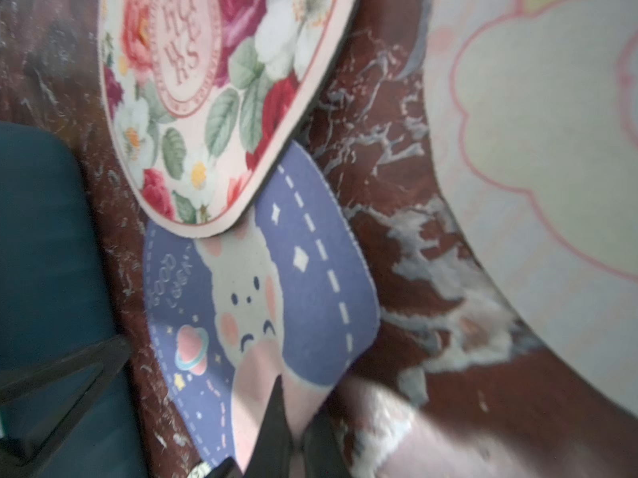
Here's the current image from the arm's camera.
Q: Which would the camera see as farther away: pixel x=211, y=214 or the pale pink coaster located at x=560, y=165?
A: Pixel x=211, y=214.
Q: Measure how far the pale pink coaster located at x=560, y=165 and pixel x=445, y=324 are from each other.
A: 0.047 m.
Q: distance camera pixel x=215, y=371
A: 0.140 m.
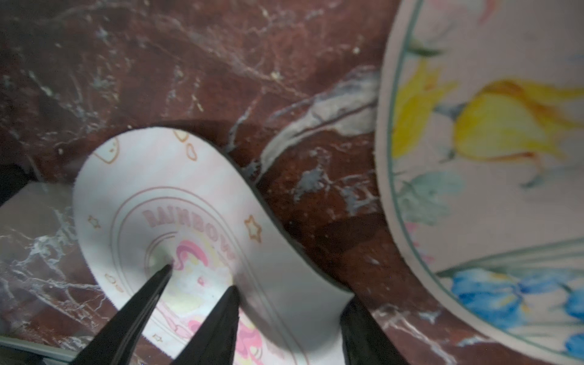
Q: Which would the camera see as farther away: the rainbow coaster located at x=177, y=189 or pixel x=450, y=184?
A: The rainbow coaster located at x=177, y=189.
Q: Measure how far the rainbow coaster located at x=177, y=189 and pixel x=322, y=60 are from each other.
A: 0.075 m.
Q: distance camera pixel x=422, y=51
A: 0.055 m.
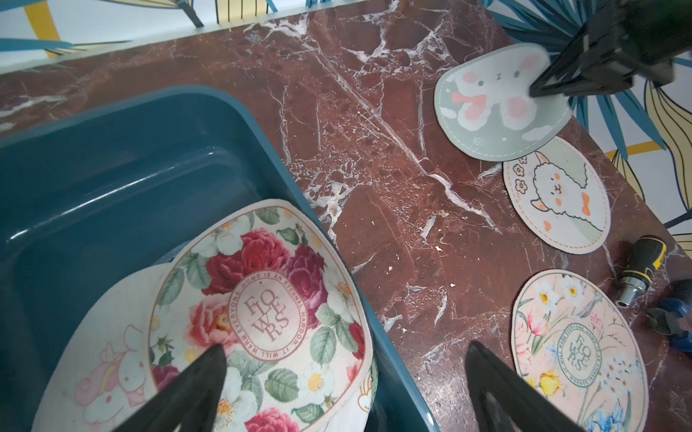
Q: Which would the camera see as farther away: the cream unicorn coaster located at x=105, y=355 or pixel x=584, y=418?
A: Pixel x=584, y=418.
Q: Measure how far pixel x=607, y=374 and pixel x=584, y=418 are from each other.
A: 0.059 m.
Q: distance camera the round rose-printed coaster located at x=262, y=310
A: 0.195 m.
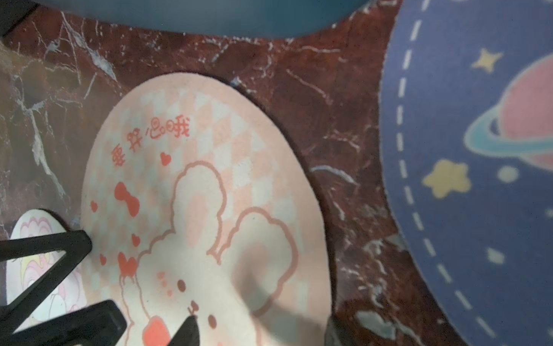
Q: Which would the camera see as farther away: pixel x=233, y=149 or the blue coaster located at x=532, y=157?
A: Pixel x=233, y=149.
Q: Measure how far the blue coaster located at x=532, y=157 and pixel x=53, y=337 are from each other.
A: 0.152 m.
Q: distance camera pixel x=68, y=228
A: 0.186 m.
